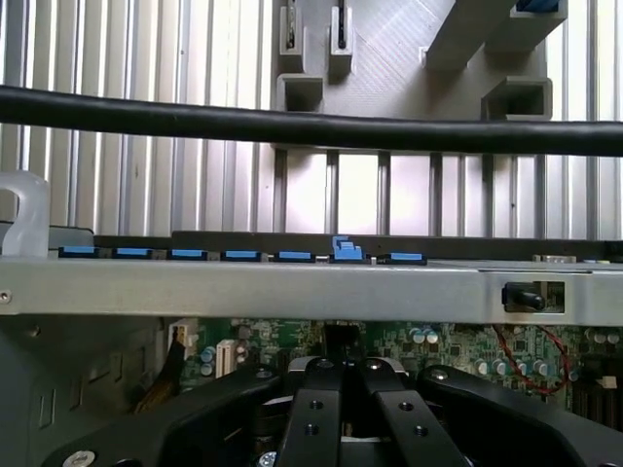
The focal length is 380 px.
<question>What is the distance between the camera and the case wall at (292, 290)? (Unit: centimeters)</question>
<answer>around 11.7 centimeters</answer>
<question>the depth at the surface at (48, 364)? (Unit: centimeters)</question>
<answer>around 14.7 centimeters</answer>
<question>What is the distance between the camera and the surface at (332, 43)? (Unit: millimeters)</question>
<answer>around 265 millimeters</answer>
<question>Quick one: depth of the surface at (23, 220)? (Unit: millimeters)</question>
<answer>around 149 millimeters</answer>
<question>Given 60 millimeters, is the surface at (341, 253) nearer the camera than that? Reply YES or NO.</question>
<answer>NO</answer>
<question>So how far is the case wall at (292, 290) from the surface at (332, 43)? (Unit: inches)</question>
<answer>around 8.4 inches</answer>
